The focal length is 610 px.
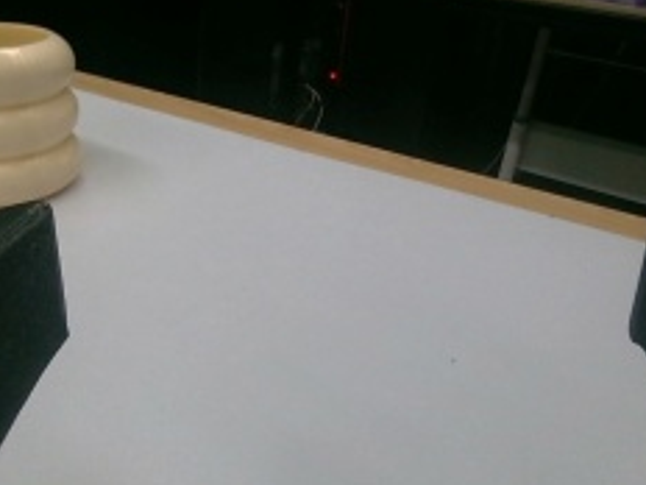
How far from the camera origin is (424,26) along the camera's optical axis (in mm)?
1661

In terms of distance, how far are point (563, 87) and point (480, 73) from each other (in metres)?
0.245

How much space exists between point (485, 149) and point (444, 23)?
417mm

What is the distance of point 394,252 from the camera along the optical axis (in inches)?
14.61

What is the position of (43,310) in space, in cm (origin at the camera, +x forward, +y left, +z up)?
(8.4, 4.0, -1.0)

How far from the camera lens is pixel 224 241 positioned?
363mm

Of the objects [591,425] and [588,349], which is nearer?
[591,425]

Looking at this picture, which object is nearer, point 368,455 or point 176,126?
point 368,455

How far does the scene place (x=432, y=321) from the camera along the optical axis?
0.313 m

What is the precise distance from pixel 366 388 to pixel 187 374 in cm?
7.7

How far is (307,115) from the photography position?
203.8 cm

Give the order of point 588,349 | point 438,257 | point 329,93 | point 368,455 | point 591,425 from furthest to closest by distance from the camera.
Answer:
1. point 329,93
2. point 438,257
3. point 588,349
4. point 591,425
5. point 368,455

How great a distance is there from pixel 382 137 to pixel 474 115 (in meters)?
0.282

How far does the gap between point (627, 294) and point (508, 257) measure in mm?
68

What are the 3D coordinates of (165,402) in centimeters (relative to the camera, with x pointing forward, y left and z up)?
(24.7, 6.5, -6.5)

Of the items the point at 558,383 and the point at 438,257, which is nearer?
the point at 558,383

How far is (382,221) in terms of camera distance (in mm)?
407

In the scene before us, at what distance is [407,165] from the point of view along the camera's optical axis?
53.4 cm

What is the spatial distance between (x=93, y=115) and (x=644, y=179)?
1.476 meters

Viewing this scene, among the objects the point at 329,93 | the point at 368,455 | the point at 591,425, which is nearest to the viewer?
the point at 368,455

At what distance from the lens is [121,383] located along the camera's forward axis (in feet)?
0.833

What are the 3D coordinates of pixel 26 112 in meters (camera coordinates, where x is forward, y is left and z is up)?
(0.348, 0.177, 0.077)

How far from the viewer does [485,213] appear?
43.3 centimetres
